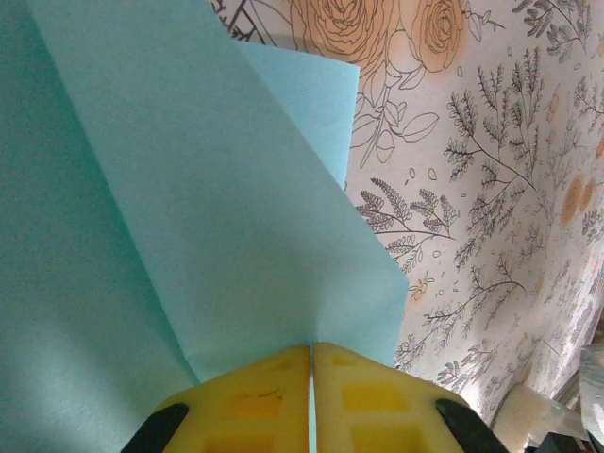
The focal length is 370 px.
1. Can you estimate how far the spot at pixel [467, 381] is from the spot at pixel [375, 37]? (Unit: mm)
212
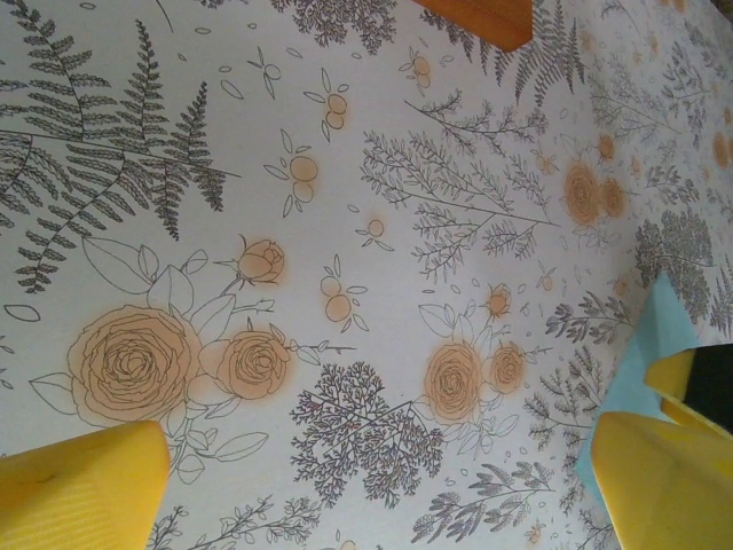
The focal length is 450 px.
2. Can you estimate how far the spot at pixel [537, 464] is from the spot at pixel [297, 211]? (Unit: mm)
204
